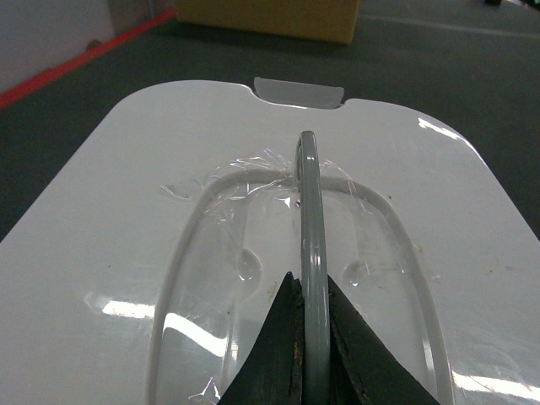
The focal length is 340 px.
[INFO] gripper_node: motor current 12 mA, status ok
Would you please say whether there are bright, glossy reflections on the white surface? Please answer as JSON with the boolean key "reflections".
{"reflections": true}
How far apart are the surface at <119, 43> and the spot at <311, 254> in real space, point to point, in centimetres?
88.7 cm
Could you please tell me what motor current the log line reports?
12 mA
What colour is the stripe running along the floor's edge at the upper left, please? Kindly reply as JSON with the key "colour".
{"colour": "red"}
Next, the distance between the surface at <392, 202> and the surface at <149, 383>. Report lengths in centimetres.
13.1 cm
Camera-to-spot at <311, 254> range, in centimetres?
8.4 cm
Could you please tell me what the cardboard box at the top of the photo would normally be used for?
It is normally used for storing or carrying things.
